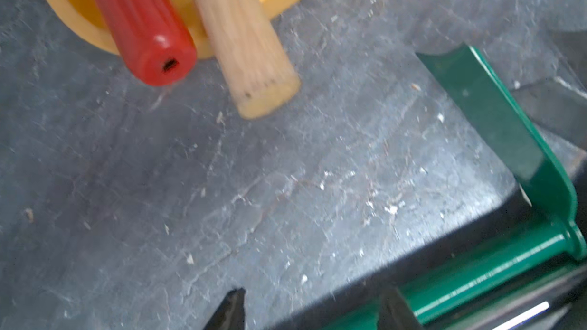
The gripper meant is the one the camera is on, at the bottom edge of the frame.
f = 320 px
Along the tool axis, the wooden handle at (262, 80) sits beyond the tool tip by 0.043 meters.
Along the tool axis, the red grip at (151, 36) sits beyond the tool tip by 0.055 meters.
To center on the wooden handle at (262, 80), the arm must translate left.
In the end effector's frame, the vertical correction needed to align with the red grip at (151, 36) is 0.065 meters up.
